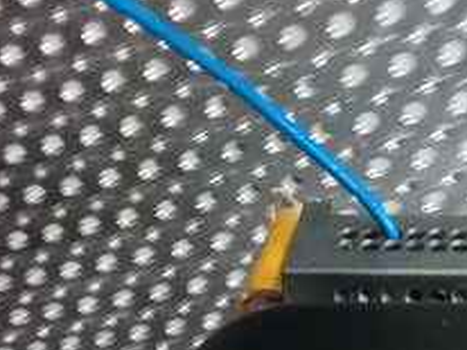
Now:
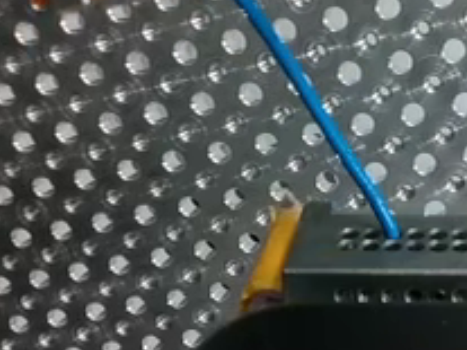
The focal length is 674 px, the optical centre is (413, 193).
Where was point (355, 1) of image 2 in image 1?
out of view
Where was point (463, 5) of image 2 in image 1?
out of view
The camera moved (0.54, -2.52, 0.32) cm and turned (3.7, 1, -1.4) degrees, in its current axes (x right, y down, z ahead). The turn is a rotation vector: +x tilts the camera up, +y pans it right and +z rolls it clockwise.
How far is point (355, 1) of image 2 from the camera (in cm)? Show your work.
In image 1: out of view, so can't triangulate
Depth by eye ~ 24.7 cm
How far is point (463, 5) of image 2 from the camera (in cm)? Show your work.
In image 1: out of view, so can't triangulate
Depth by eye ~ 24.3 cm
